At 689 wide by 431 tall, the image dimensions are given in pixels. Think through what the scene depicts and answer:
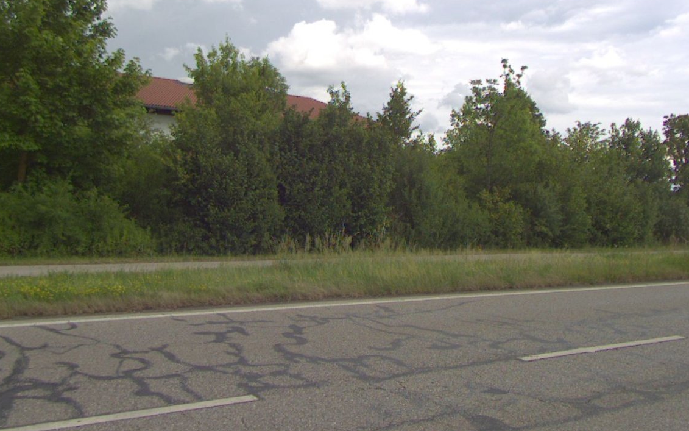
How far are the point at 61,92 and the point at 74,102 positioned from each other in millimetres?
848

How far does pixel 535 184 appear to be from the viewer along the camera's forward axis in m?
24.3

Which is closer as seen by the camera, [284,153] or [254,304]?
[254,304]

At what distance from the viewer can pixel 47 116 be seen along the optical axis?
47.4ft

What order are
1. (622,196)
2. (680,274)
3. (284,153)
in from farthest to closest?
(622,196), (284,153), (680,274)

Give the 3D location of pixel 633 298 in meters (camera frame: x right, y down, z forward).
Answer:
(4.87, 1.35, 10.73)

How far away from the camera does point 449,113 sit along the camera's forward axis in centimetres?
2567

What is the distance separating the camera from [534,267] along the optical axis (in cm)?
1316

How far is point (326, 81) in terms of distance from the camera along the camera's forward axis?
24.3 metres

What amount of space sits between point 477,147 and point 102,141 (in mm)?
14988

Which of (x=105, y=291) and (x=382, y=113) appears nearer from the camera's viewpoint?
(x=105, y=291)

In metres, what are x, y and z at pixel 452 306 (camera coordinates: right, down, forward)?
(1.57, 1.29, 9.05)

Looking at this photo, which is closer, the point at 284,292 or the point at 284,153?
the point at 284,292

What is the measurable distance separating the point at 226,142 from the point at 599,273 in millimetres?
10404

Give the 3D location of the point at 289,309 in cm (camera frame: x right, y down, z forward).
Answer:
(-77, 123, 818)

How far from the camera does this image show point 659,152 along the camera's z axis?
102 feet

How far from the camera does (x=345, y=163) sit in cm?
1928

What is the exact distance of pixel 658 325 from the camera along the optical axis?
328 inches

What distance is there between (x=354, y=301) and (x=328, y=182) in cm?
1035

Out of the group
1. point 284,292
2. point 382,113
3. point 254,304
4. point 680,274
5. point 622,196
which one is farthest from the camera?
point 622,196

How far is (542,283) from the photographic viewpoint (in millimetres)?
12463

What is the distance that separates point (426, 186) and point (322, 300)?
12478 mm

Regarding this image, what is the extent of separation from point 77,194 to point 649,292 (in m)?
12.6
